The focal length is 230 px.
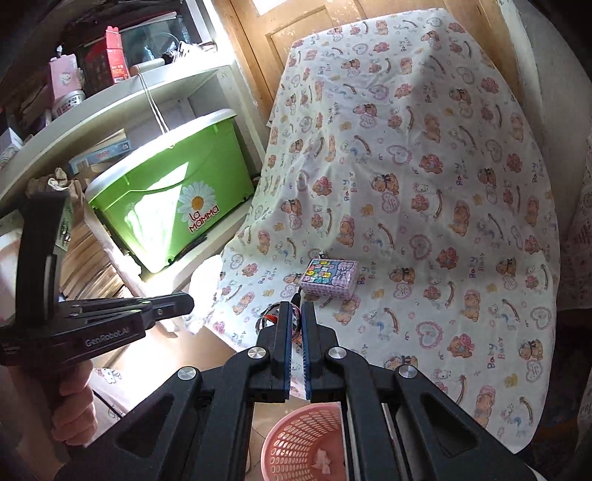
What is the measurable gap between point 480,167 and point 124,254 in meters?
0.705

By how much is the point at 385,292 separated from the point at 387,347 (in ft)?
0.268

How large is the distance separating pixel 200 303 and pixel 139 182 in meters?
0.372

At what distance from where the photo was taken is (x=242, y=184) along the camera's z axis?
634 millimetres

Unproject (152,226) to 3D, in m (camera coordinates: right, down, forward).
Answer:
(-0.329, -0.052, 0.447)

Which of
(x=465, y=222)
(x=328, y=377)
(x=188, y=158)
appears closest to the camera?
(x=328, y=377)

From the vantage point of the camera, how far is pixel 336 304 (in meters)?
0.299

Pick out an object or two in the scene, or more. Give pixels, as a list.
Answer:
- small orange-and-white wrapper (272, 319)

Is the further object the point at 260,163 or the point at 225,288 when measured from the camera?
the point at 260,163

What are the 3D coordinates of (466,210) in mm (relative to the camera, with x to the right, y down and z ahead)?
(214, -49, 224)

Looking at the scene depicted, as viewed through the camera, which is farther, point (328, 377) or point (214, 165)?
point (214, 165)

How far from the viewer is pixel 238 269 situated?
431 mm

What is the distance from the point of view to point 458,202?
227 mm

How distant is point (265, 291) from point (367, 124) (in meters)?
0.303

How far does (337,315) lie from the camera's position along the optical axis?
0.930ft

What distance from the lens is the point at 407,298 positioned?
264 millimetres

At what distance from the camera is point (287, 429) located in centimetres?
36.0

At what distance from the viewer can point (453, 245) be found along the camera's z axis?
253 mm
